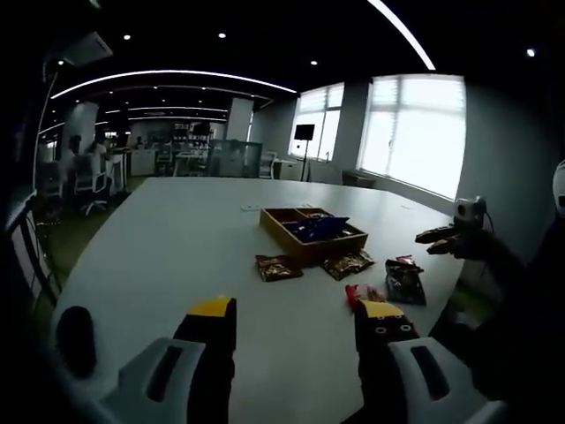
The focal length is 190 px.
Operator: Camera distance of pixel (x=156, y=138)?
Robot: That's 4.303 m.
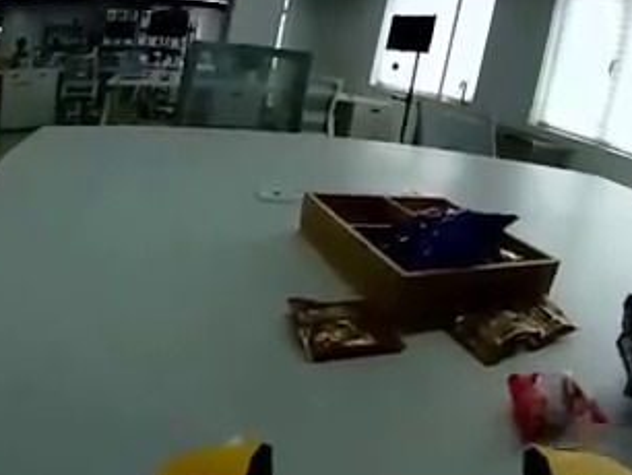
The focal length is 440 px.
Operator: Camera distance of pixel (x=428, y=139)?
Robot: That's 1.702 m.
